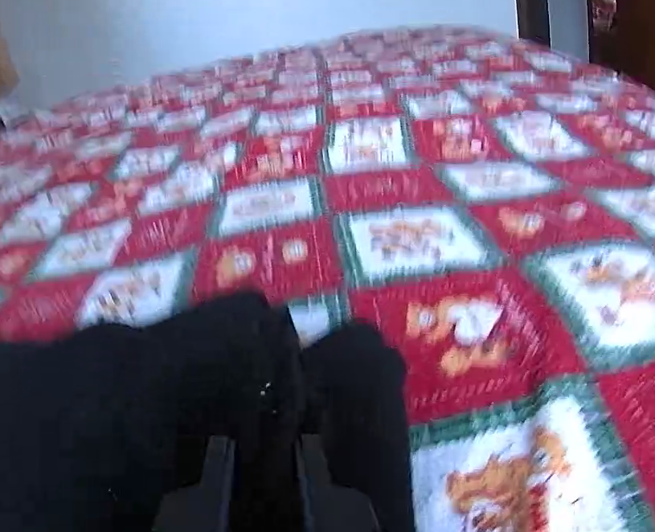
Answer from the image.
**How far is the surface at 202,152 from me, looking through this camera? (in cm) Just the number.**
57.8

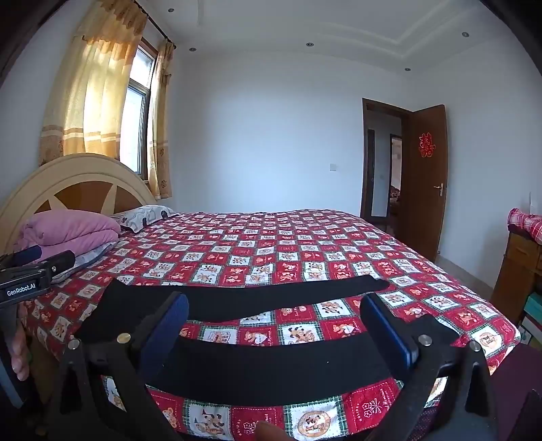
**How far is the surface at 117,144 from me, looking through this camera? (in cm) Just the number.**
114.4

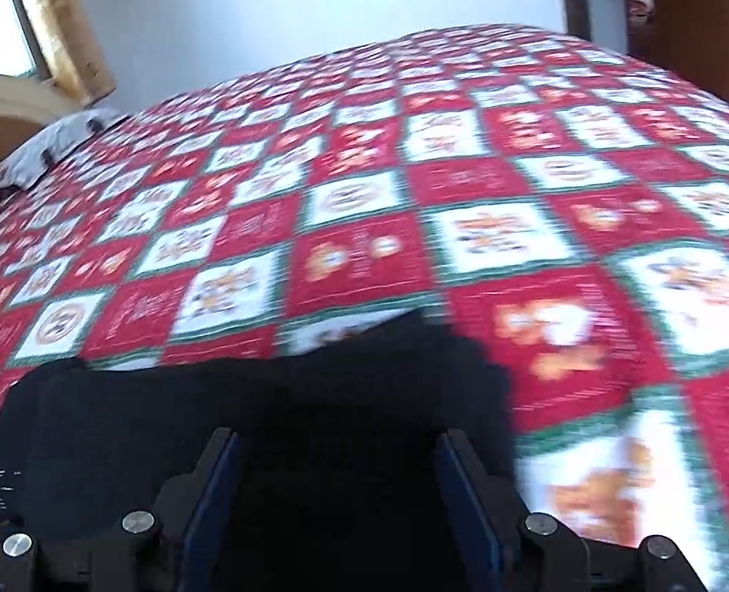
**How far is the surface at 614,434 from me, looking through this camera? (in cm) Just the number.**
14.3

